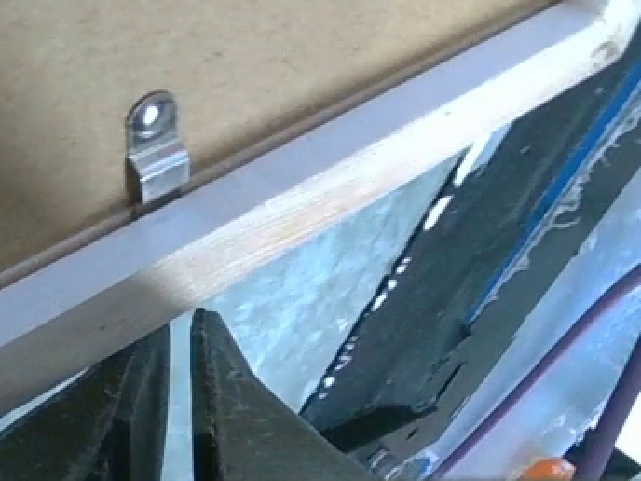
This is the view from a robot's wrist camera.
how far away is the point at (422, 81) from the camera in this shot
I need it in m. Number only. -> 0.142
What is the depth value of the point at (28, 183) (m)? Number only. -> 0.096
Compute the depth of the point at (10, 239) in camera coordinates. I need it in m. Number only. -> 0.100
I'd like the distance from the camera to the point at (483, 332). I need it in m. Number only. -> 0.295
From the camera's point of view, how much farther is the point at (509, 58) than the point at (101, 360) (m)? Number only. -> 0.035
